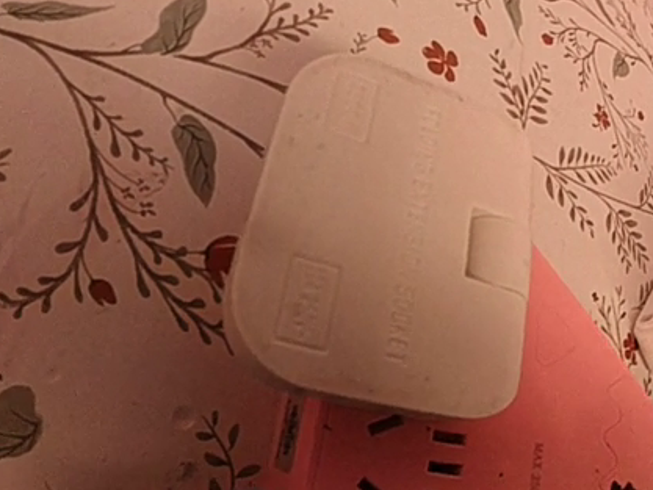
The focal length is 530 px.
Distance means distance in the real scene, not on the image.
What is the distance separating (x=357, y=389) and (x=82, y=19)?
0.367ft

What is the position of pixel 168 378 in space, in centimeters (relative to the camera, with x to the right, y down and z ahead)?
(-3.5, 2.8, 11.0)

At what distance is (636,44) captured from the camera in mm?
290

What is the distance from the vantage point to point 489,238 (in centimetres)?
9.6

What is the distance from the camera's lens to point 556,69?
0.221 metres

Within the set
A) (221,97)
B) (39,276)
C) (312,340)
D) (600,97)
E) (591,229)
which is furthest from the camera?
(600,97)

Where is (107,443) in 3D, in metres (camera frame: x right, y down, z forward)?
(-0.046, 0.041, 0.100)

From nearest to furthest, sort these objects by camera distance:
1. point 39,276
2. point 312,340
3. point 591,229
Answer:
point 312,340, point 39,276, point 591,229

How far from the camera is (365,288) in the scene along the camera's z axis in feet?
0.281

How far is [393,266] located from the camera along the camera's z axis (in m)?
0.088

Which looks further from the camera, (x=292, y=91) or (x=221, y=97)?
(x=221, y=97)

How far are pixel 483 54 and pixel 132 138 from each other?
139mm

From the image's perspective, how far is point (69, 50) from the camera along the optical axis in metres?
0.116

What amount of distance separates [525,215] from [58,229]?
98mm

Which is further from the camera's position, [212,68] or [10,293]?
[212,68]

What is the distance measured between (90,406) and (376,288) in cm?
6.5

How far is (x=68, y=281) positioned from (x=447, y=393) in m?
0.080

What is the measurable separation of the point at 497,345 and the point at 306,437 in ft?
0.123

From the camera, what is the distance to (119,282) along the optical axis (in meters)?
0.111

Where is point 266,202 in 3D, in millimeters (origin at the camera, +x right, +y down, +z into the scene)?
(-10, -7, 85)

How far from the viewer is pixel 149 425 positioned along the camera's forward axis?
10.5 cm

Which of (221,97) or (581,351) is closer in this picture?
(581,351)

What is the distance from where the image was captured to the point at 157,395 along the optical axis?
0.108 m
